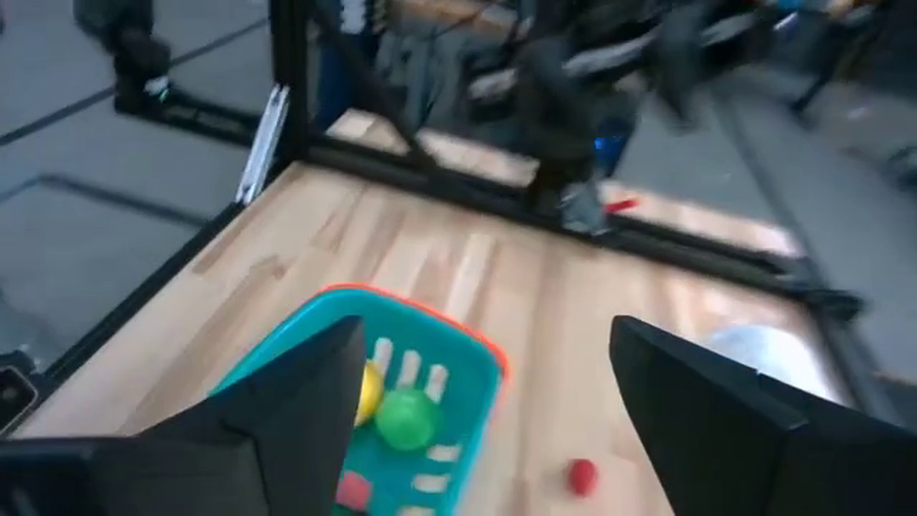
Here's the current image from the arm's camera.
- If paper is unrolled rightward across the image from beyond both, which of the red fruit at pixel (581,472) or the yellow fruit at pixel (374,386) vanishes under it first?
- the yellow fruit
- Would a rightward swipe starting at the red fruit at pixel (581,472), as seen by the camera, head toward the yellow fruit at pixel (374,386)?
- no
